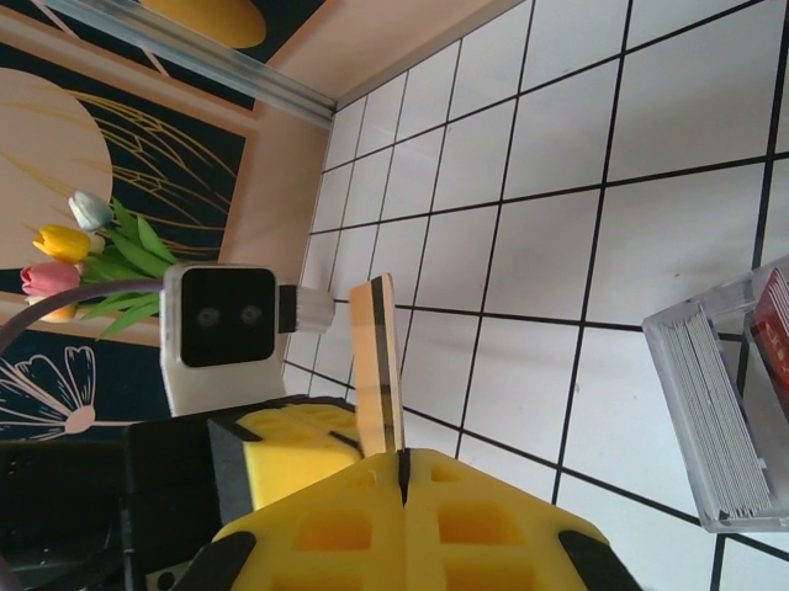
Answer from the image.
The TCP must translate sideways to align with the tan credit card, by 0.006 m to the left.
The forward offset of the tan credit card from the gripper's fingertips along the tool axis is 0.036 m.
